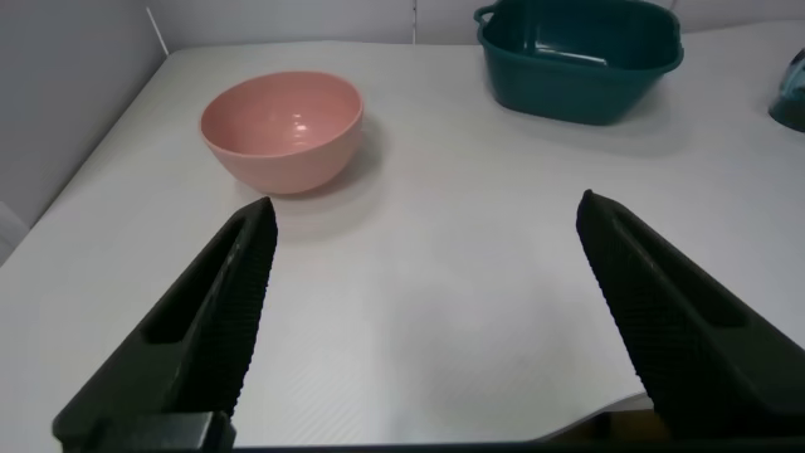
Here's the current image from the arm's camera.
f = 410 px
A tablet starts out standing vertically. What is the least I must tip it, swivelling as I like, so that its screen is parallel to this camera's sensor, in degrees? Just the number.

47

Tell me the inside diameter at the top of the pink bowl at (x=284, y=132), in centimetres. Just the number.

14

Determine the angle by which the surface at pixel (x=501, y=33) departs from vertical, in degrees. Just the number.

15

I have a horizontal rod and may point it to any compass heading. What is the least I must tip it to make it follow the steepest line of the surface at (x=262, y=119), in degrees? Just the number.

63

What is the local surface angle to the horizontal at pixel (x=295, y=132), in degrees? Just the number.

44

